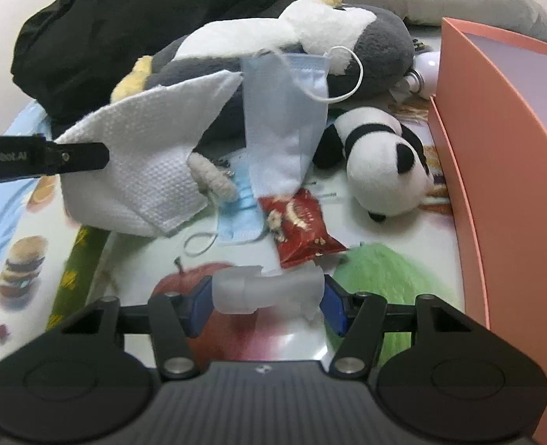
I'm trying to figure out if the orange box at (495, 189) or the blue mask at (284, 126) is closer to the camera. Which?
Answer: orange box
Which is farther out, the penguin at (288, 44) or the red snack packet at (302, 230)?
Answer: penguin
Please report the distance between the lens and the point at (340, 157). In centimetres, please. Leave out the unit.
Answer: 23.7
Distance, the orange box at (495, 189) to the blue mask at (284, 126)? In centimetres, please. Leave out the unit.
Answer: 15.7
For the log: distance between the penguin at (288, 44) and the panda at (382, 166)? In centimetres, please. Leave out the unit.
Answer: 15.7
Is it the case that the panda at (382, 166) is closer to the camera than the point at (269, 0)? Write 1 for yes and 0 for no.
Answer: 1
